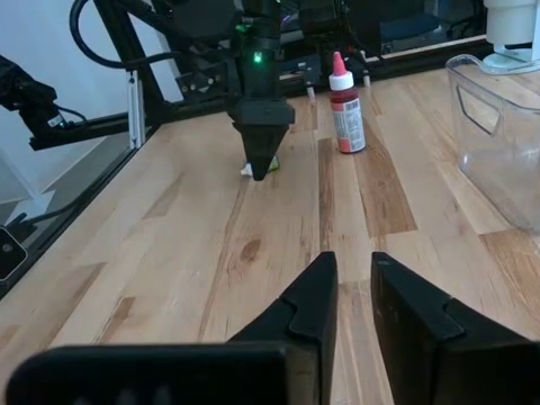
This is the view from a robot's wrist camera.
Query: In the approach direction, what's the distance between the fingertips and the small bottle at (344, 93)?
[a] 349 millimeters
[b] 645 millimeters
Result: a
